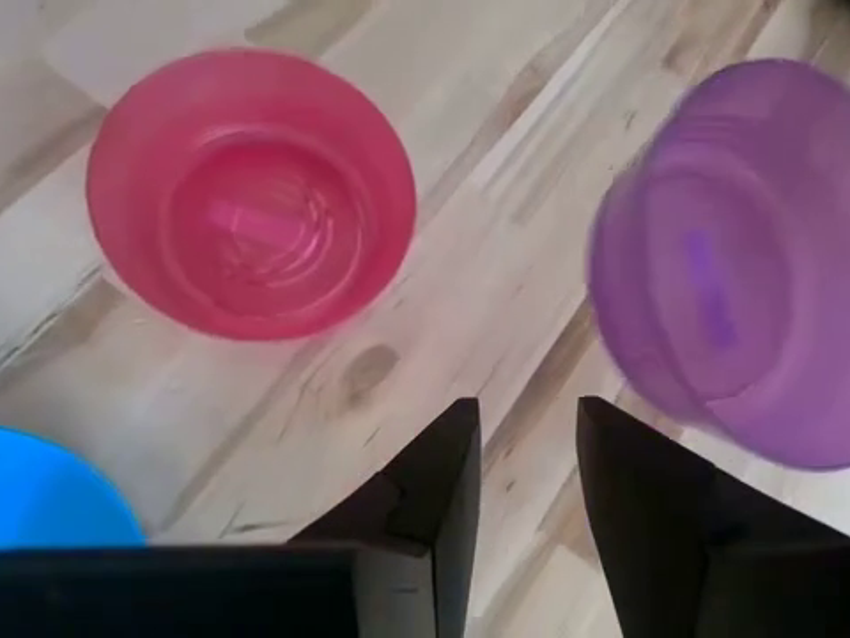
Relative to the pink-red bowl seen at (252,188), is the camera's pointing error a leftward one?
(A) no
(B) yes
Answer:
(A)
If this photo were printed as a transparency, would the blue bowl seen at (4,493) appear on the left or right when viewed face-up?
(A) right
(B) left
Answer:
(B)
